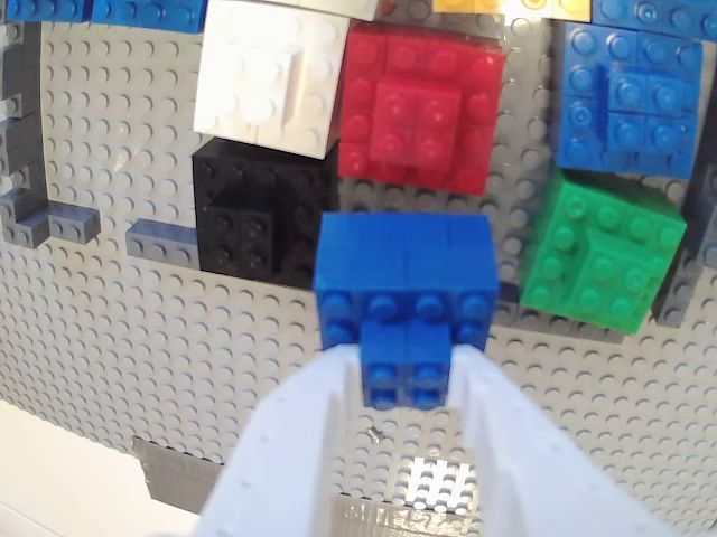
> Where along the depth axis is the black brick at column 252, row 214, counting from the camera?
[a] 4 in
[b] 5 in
b
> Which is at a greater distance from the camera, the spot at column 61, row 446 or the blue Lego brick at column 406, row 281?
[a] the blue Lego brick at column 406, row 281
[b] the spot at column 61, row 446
b
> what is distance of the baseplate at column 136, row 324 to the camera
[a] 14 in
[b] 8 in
b
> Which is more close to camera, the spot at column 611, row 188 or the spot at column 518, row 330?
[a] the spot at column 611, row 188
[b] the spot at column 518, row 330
a
